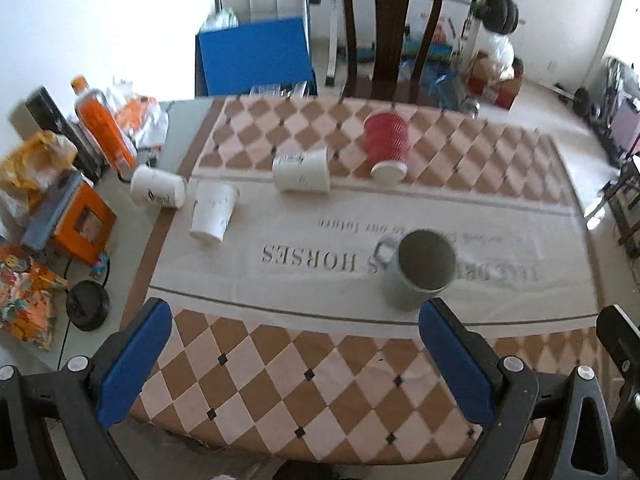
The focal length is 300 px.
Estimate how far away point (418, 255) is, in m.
0.376
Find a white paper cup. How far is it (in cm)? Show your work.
Location: (301, 173)
Opposite edges: (272, 173), (328, 169)
Size in pixels = sqrt((328 - 272)^2 + (173 - 169)^2) = 56 px
Real size: about 9.2 cm
Distance = focal length * real size / size in pixels = 300 * 9.2 / 56 = 49.3 cm
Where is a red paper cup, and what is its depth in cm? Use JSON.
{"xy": [386, 152], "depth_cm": 48.4}
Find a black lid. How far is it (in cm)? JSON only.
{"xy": [88, 304], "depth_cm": 40.6}
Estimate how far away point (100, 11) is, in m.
0.502
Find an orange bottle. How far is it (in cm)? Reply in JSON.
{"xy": [103, 129], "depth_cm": 48.9}
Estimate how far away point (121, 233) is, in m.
0.505
